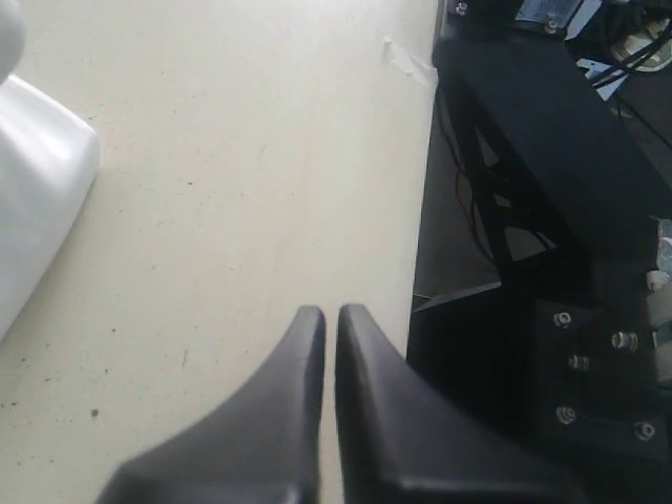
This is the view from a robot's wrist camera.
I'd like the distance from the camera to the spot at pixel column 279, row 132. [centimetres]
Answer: 35.7cm
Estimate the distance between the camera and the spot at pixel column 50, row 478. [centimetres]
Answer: 25.5cm
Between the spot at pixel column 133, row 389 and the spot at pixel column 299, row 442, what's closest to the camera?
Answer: the spot at pixel column 299, row 442
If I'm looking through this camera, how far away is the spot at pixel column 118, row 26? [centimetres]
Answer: 38.3cm
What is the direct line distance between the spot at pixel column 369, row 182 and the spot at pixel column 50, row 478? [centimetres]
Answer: 24.2cm
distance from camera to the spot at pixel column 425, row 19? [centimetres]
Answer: 42.1cm
